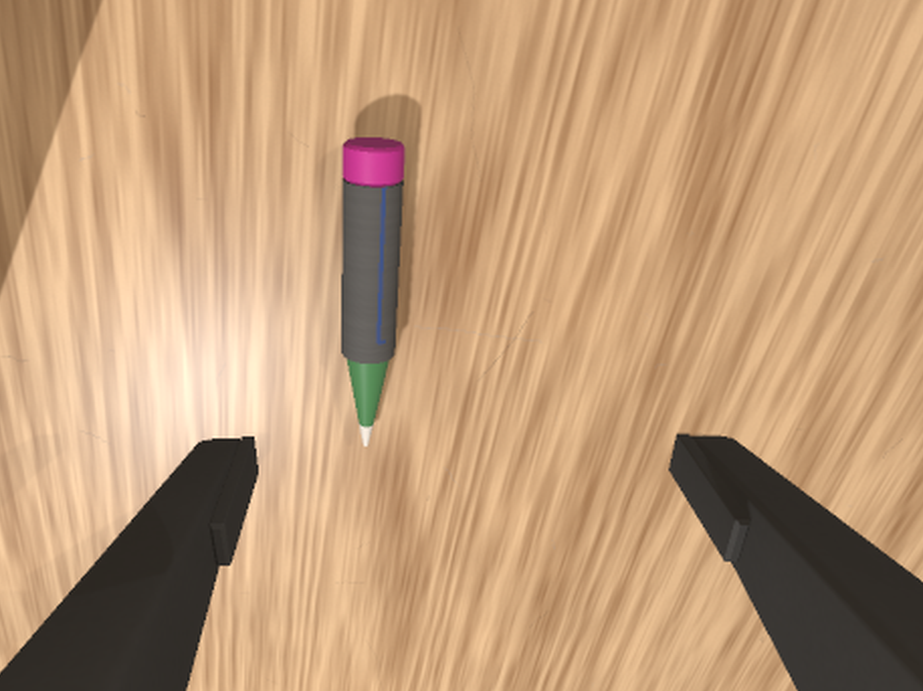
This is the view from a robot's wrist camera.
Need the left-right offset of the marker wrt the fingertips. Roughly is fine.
0.02 m to the left, more or less.
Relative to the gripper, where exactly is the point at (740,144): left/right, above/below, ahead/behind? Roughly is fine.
0.09 m to the right, 0.02 m up and 0.13 m forward in the gripper frame.
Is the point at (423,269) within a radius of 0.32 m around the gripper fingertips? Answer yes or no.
Yes
